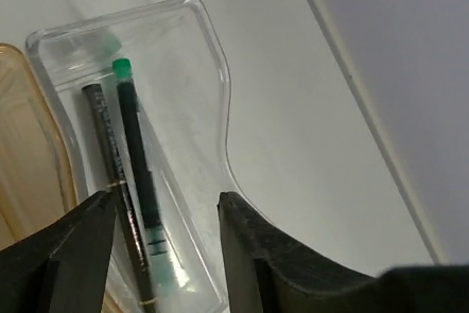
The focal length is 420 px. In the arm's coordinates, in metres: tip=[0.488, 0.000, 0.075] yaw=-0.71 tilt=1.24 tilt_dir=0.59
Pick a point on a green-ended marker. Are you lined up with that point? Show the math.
Green-ended marker: at (155, 237)
Spot straight below the gripper: (95, 213)
Gap right in the image: about 0.033 m
Gap up in the image: about -0.010 m
Image right, in the arm's axes = (cos(yaw), sin(yaw)) = (cos(-0.71), sin(-0.71)) = (0.758, -0.652)
Image up, in the arm's axes = (-sin(yaw), cos(yaw)) = (0.652, 0.758)
Move = gap right * image right + gap up * image up = 0.033 * (0.758, -0.652) + (-0.010) * (0.652, 0.758) = (0.018, -0.029) m
New position = tip + move = (0.488, 0.000) + (0.018, -0.029) = (0.506, -0.029) m
Length of the move = sqrt(0.018^2 + (-0.029)^2) = 0.034 m
Lined up (within 0.02 m)? 0.034 >= 0.02, so no
